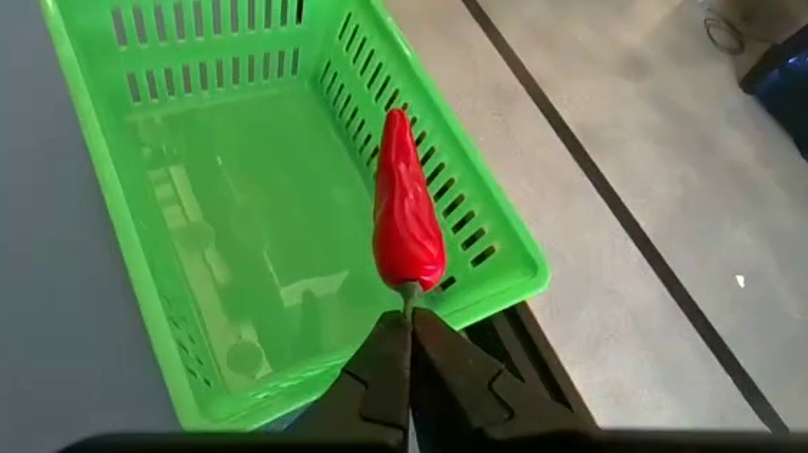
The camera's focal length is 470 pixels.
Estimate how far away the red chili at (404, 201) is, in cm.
11.5
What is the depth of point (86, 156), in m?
0.185
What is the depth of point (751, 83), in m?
2.049
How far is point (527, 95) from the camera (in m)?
1.646
